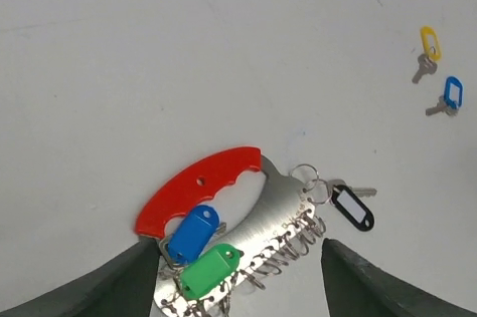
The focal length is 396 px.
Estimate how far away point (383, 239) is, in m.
0.340
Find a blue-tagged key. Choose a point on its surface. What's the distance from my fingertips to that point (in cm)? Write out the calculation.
Where the fingertips would meet: pixel (237, 247), depth ≈ 14.9 cm
Blue-tagged key: pixel (192, 235), depth ≈ 26.9 cm
Forward = object depth - fingertip depth = 26.9 - 14.9 = 12.0 cm
Right of the fingertips ≈ -3.2 cm
Down from the fingertips ≈ 0.6 cm
Total distance = √(forward² + right² + down²) = √(12.0² + (-3.2)² + 0.6²) = 12.4 cm
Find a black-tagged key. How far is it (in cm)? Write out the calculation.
Location: (354, 208)
Edge pixels: (334, 187), (370, 229)
Span in pixels = √((370 - 334)² + (229 - 187)²) = 55 px
Physical span ≈ 4.8 cm
Distance from the camera = focal length × physical span / span in pixels = 396 × 4.8 / 55 = 34.6 cm
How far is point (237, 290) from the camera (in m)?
0.275
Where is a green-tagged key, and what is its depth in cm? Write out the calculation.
Location: (212, 269)
Edge pixels: (183, 291), (236, 248)
Span in pixels = √((236 - 183)² + (291 - 248)²) = 68 px
Physical span ≈ 4.7 cm
Distance from the camera = focal length × physical span / span in pixels = 396 × 4.7 / 68 = 27.4 cm
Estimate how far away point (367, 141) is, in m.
0.369
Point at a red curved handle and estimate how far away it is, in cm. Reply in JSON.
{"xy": [202, 184], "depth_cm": 29.1}
